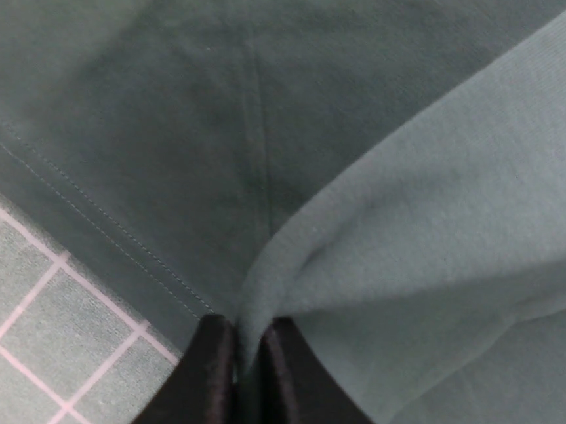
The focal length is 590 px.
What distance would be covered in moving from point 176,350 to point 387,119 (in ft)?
0.369

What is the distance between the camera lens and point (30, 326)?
22.2 cm

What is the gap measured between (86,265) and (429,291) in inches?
5.09

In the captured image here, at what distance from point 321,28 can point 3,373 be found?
0.584ft

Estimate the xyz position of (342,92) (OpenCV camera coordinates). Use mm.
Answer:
(18, -37, 187)

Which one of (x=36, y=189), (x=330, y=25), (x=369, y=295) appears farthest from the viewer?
(x=36, y=189)

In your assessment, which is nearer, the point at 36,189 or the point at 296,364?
the point at 296,364

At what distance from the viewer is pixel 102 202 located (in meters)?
0.204

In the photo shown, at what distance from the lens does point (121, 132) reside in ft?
0.646

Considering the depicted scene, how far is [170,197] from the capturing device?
201 millimetres

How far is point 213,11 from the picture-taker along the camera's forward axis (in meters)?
0.185

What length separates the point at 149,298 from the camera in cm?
21.2

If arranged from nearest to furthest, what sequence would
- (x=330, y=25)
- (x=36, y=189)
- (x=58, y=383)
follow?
(x=330, y=25), (x=36, y=189), (x=58, y=383)

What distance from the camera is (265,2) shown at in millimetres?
183

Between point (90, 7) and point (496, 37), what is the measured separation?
0.409 ft

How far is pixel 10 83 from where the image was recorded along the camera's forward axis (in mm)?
195

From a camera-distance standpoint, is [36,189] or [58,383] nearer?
[36,189]

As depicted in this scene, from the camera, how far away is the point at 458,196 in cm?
13.0

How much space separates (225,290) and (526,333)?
3.75 inches

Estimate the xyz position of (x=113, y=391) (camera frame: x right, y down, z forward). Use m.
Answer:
(-0.065, 0.070, 0.225)

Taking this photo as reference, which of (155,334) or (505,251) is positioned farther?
(155,334)

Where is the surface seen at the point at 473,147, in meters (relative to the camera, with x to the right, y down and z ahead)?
(0.040, -0.014, 0.130)
